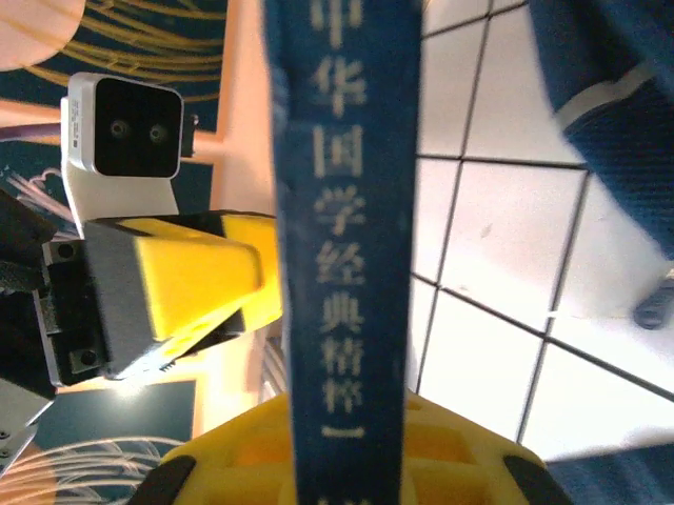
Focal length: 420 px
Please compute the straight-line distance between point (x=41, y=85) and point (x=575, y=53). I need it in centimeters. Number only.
56.3

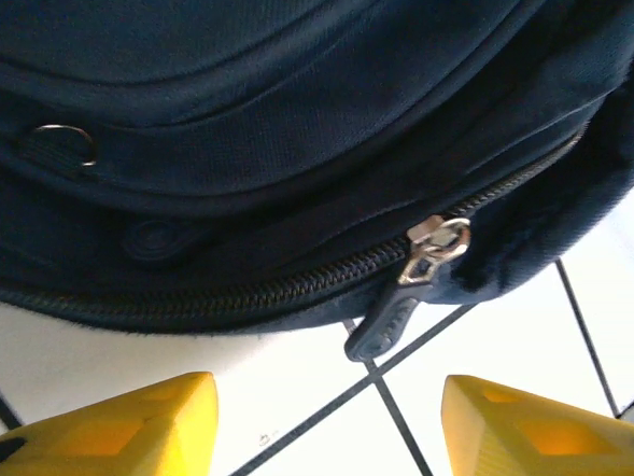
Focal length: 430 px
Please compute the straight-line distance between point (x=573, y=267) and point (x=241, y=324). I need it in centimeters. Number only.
17.2

